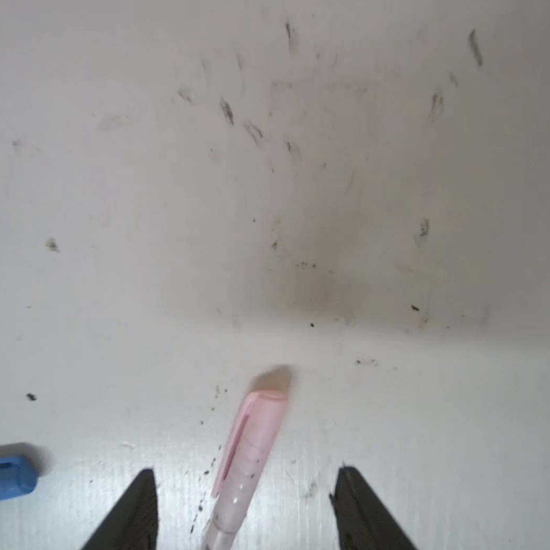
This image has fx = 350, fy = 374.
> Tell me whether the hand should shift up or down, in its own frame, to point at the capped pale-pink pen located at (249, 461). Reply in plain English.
It's down in the gripper's frame.
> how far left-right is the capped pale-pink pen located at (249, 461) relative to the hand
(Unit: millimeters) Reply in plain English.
3 millimetres right, approximately.
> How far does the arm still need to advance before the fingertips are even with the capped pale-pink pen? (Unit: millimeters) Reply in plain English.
About 45 millimetres, forward only.
